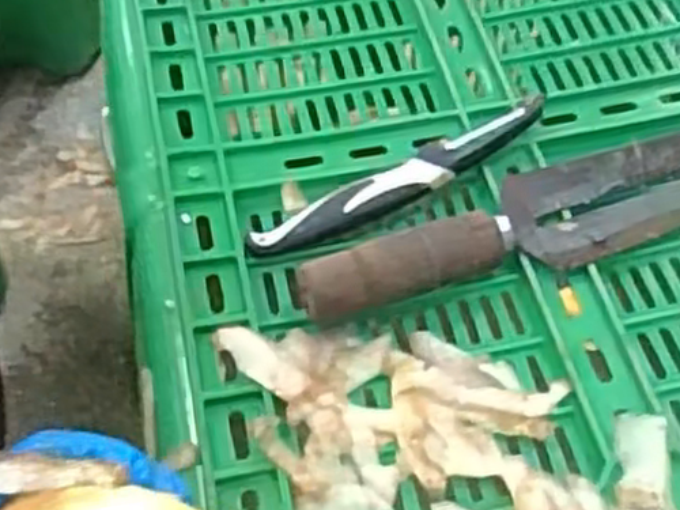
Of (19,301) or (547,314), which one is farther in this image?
(19,301)

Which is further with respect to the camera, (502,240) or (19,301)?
(19,301)

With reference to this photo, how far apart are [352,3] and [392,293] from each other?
232 millimetres

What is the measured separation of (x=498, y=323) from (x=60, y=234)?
1.901 feet

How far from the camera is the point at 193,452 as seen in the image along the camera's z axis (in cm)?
42.6

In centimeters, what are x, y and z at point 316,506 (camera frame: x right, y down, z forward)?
(-1.0, 10.3, 41.6)

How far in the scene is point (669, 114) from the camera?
1.773ft

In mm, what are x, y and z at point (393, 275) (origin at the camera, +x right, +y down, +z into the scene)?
(25, 9, 458)

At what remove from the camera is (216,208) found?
0.51 m

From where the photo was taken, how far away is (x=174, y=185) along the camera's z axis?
515 mm

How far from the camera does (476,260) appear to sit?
0.46 m

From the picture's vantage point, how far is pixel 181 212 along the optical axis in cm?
50.7

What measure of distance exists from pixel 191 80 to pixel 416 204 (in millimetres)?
154

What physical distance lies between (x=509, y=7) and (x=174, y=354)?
0.31m

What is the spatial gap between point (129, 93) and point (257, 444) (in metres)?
0.23

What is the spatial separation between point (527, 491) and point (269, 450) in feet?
0.35

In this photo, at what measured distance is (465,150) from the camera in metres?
0.52

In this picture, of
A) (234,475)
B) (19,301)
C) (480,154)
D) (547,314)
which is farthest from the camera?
(19,301)

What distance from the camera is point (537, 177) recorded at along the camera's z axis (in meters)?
0.51

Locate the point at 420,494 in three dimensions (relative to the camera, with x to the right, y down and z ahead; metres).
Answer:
(0.034, 0.099, 0.419)

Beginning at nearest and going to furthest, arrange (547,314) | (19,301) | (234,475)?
(234,475)
(547,314)
(19,301)

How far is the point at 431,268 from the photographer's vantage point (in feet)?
1.51

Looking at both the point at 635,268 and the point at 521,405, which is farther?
the point at 635,268
